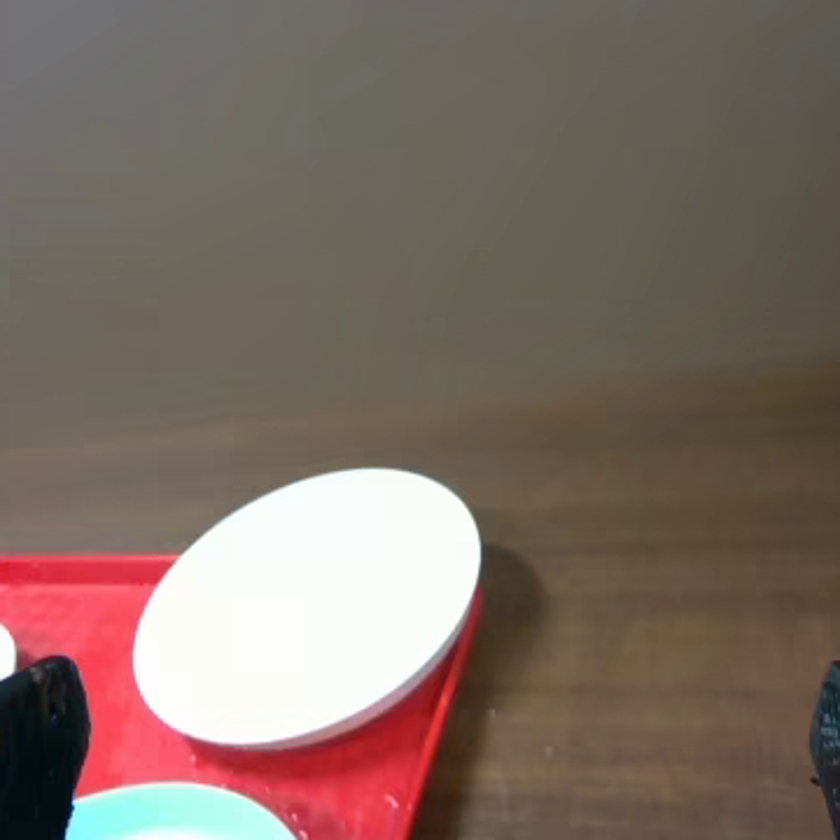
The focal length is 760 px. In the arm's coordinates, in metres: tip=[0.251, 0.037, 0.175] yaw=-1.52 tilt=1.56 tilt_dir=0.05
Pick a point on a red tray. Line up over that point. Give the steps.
Red tray: at (341, 785)
Where the gripper would land: below the image
Error right in the image ~ -0.084 m
Error up in the image ~ 0.145 m
Image right, in the arm's axes = (cos(yaw), sin(yaw)) = (cos(-1.52), sin(-1.52)) = (0.051, -0.999)
Image up, in the arm's axes = (-sin(yaw), cos(yaw)) = (0.999, 0.051)
Move = error right * image right + error up * image up = -0.084 * (0.051, -0.999) + 0.145 * (0.999, 0.051) = (0.141, 0.091) m
New position = tip + move = (0.251, 0.037) + (0.141, 0.091) = (0.392, 0.128) m
Distance to move = sqrt(0.141**2 + 0.091**2) = 0.168 m
Lined up before moving (within 0.02 m)? 0.168 >= 0.02, so no
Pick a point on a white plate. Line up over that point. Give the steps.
White plate: at (304, 614)
Where the gripper would land: below the image
Error right in the image ~ -0.119 m
Error up in the image ~ 0.255 m
Image right, in the arm's axes = (cos(yaw), sin(yaw)) = (cos(-1.52), sin(-1.52)) = (0.051, -0.999)
Image up, in the arm's axes = (-sin(yaw), cos(yaw)) = (0.999, 0.051)
Move = error right * image right + error up * image up = -0.119 * (0.051, -0.999) + 0.255 * (0.999, 0.051) = (0.249, 0.132) m
New position = tip + move = (0.251, 0.037) + (0.249, 0.132) = (0.500, 0.169) m
Distance to move = sqrt(0.249**2 + 0.132**2) = 0.282 m
Lined up before moving (within 0.02 m)? 0.282 >= 0.02, so no
